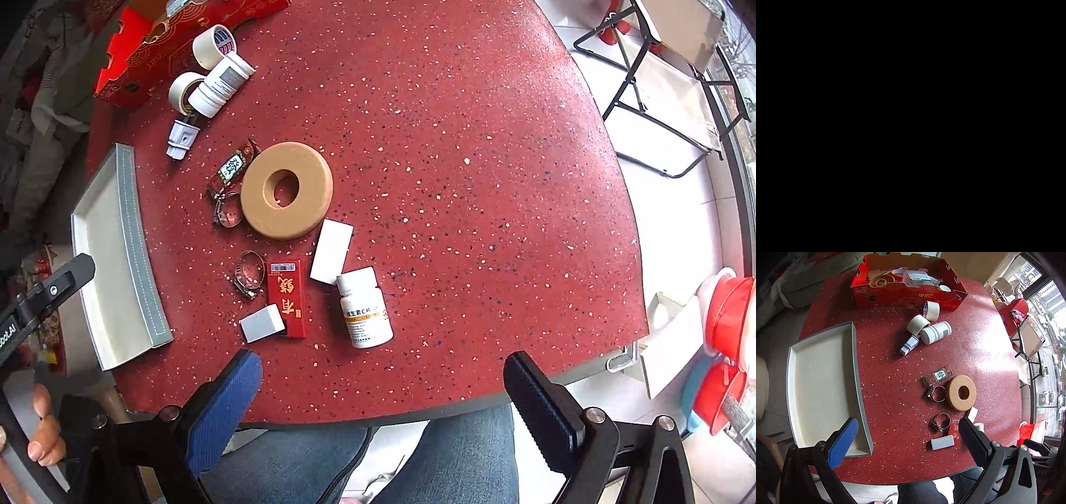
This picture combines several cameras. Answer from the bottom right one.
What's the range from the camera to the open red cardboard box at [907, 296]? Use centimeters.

The distance from the camera to the open red cardboard box at [907, 296] comes out to 19.3 centimeters.

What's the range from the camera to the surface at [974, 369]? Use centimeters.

The distance from the camera to the surface at [974, 369] comes out to 22.8 centimeters.

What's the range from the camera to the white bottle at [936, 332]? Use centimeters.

The distance from the camera to the white bottle at [936, 332] comes out to 19.4 centimeters.

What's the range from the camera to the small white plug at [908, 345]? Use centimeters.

The distance from the camera to the small white plug at [908, 345] comes out to 19.8 centimeters.

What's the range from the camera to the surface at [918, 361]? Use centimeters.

The distance from the camera to the surface at [918, 361] comes out to 21.6 centimeters.

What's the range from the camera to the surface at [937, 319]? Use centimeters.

The distance from the camera to the surface at [937, 319] comes out to 21.6 centimeters.

